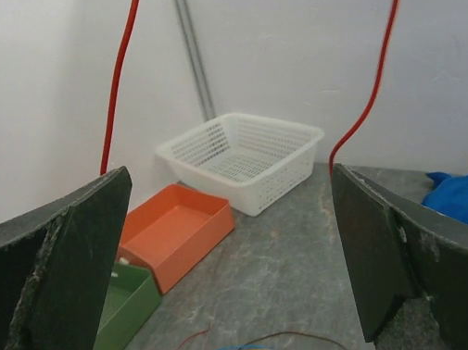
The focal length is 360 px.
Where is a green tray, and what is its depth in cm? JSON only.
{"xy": [132, 299], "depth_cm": 51.9}
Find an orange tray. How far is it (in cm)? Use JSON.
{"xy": [170, 232], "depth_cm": 73.6}
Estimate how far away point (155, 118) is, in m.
0.899
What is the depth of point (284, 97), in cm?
90.8
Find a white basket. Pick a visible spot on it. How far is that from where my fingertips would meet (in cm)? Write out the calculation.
Where the fingertips would meet: pixel (230, 175), depth ≈ 14.9 cm
White basket: pixel (242, 158), depth ≈ 96.4 cm
Forward = object depth − fingertip depth = 96.4 − 14.9 = 81.5 cm
Right of the fingertips ≈ 2.3 cm
Down from the fingertips ≈ 5.7 cm
Total distance = √(forward² + right² + down²) = √(81.5² + 2.3² + 5.7²) = 81.7 cm
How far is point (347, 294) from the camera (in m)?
0.513
